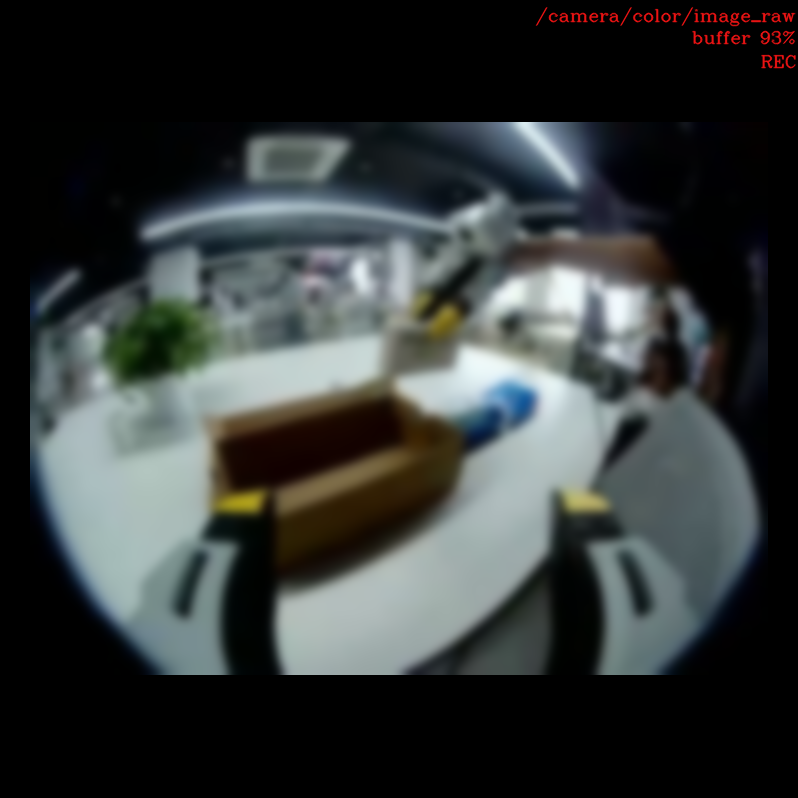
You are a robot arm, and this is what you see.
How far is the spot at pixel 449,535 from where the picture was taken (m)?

approximately 0.244 m

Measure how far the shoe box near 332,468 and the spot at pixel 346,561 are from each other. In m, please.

approximately 0.157 m

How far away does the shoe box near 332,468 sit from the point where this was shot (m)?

approximately 0.340 m

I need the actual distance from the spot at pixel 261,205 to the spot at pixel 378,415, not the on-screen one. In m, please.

approximately 4.480 m

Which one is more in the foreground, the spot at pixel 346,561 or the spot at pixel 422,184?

the spot at pixel 346,561

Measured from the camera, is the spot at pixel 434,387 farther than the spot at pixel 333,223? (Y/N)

N

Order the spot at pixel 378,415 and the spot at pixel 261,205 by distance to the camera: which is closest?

the spot at pixel 378,415

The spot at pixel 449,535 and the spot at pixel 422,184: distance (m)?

approximately 4.720 m

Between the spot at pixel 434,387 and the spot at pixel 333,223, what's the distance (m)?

approximately 5.756 m

